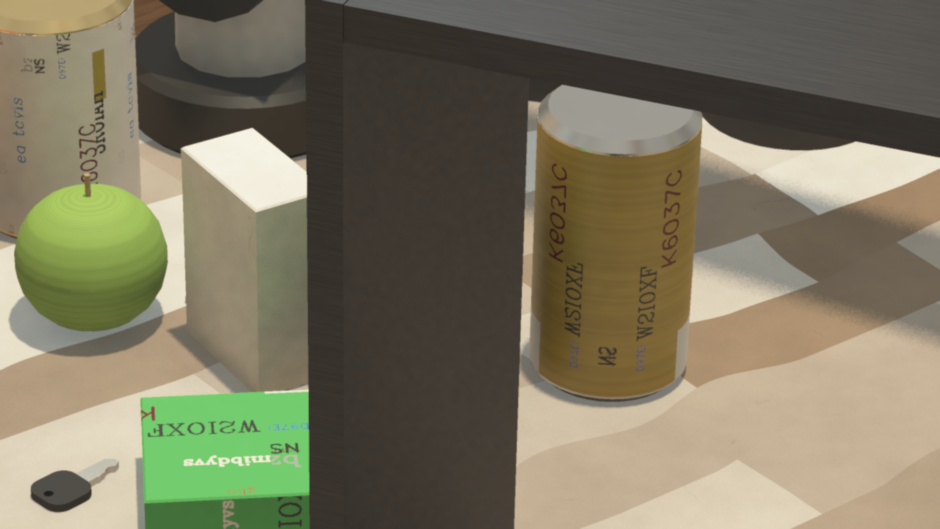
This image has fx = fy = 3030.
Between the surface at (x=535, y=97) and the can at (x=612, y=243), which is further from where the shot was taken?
Between the can at (x=612, y=243) and the surface at (x=535, y=97), the object deeper in the scene is the surface at (x=535, y=97).

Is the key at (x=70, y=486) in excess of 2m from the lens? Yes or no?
No

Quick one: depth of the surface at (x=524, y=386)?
By my estimate, the surface at (x=524, y=386) is 1.26m from the camera.

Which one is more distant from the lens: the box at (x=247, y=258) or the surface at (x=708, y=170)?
Of the box at (x=247, y=258) and the surface at (x=708, y=170), the more distant from the viewpoint is the surface at (x=708, y=170).

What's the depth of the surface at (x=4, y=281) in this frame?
The image puts the surface at (x=4, y=281) at a depth of 1.32m.

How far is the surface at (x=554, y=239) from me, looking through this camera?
The range from the camera to the surface at (x=554, y=239) is 1.22m.

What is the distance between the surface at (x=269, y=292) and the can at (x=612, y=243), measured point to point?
From the surface at (x=269, y=292) to the can at (x=612, y=243) it is 0.14m.

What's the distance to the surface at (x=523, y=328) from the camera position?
The surface at (x=523, y=328) lies at roughly 1.29m from the camera.

